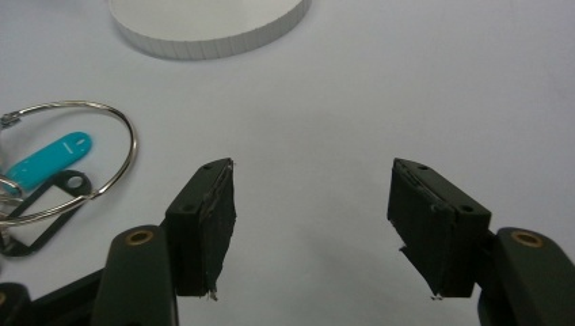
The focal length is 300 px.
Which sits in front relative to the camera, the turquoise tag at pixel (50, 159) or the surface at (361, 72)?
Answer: the turquoise tag at pixel (50, 159)
